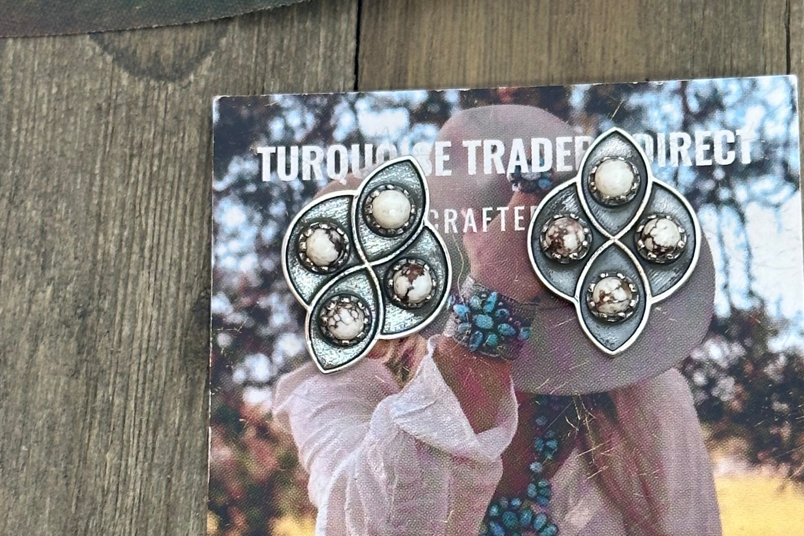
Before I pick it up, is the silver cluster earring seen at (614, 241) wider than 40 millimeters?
No.
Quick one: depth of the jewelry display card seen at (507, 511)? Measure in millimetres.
Approx. 189 millimeters.
